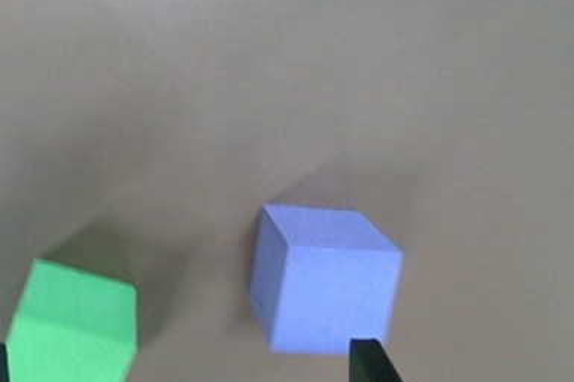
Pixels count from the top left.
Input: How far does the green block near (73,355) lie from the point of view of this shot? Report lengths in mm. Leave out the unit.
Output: 277
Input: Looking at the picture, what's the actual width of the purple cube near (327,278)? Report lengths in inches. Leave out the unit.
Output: 3.2
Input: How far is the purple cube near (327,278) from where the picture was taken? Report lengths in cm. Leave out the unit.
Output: 28.8
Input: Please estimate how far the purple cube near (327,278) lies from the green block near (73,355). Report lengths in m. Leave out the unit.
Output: 0.129
